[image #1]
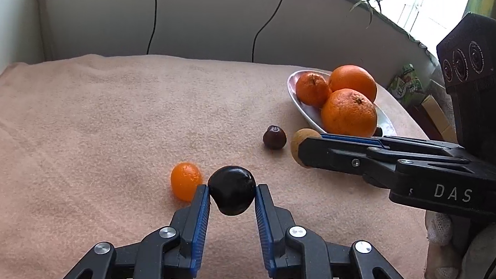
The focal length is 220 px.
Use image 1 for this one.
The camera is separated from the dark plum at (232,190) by 4.5 inches.
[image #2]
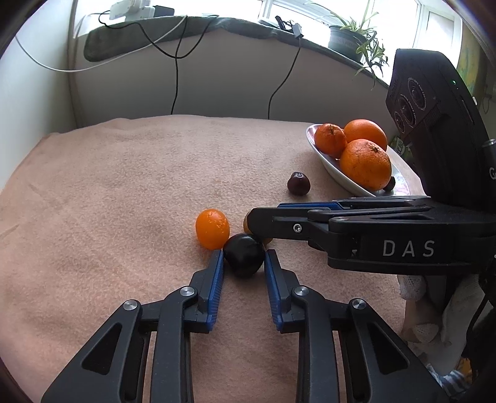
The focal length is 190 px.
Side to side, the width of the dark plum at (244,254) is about 1.1 inches.
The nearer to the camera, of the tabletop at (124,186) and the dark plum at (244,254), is the dark plum.
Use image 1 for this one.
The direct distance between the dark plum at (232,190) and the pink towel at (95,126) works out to 6.2 inches.
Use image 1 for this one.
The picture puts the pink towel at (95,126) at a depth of 7.3 inches.
